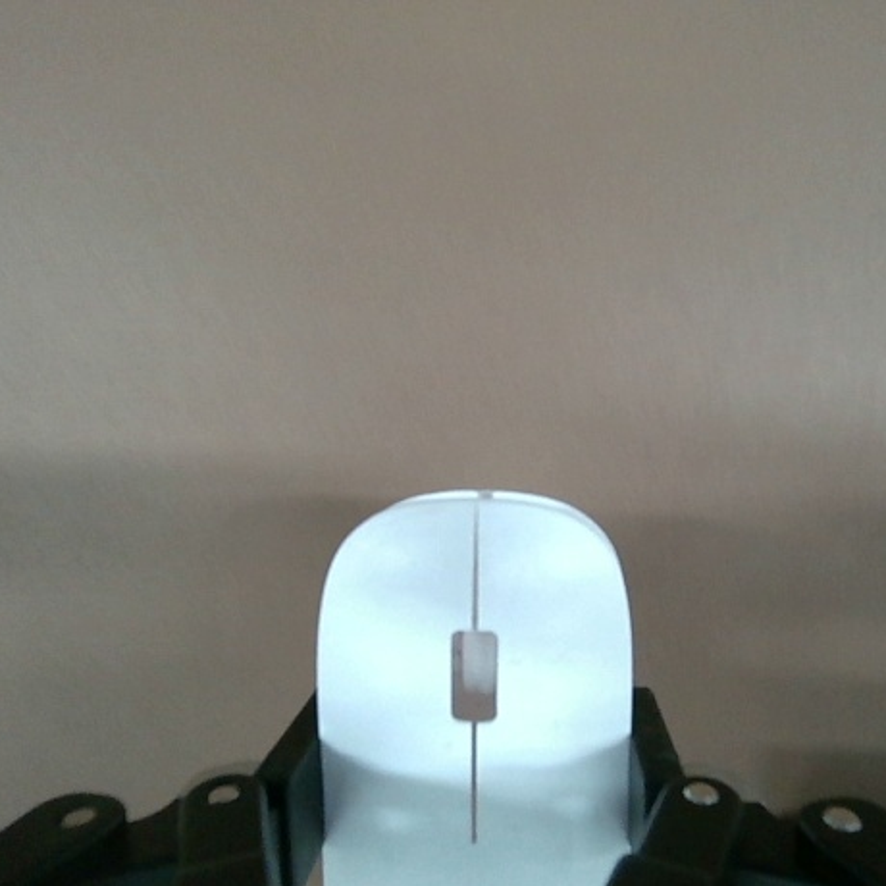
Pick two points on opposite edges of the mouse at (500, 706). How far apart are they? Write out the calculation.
Real span ≈ 5.4 cm
Opposite edges: (318, 706), (630, 706)
Span in the image = 630 - 318 = 312 px
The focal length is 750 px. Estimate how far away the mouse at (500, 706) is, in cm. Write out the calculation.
Distance from the camera = focal length × real span / span in the image = 750 × 5.4 / 312 = 13.0 cm
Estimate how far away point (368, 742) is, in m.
0.129
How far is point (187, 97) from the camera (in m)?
0.200
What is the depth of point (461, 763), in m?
0.128
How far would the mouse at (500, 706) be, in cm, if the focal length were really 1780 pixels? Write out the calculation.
Distance from the camera = focal length × real span / span in the image = 1780 × 5.4 / 312 = 30.8 cm
